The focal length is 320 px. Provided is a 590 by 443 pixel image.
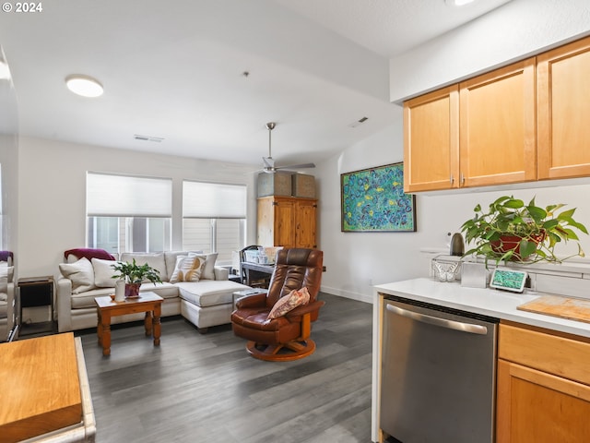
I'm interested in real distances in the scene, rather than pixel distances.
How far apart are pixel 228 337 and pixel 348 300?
266 cm

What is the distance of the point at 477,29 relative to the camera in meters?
1.98

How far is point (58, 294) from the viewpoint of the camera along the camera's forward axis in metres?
3.74

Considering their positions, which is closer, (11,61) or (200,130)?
(11,61)

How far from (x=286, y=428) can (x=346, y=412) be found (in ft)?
1.54

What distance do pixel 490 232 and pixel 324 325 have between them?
2.84m

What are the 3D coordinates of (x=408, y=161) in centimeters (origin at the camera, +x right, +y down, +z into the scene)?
(84, -44, 234)

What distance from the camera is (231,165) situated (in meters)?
6.24

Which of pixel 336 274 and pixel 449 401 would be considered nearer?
pixel 449 401

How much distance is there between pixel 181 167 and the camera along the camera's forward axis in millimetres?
5668

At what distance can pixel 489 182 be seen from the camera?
76.6 inches

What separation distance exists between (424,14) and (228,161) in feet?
15.1

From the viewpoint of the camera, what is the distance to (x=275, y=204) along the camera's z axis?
6.05m

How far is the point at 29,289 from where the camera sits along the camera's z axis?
3.97 meters

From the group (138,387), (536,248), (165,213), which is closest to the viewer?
(536,248)

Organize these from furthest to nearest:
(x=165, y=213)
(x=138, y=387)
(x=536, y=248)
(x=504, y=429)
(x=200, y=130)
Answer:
(x=165, y=213) > (x=200, y=130) > (x=138, y=387) > (x=536, y=248) > (x=504, y=429)

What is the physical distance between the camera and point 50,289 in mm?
4035

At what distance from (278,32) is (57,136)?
3.59 m

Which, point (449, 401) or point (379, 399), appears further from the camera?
point (379, 399)

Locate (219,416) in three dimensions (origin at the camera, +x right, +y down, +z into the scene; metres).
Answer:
(-0.53, 1.37, 2.23)

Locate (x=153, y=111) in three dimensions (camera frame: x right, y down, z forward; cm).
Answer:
(-176, -137, 396)

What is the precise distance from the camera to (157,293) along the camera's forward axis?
14.3 feet

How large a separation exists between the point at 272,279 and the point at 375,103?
283 centimetres
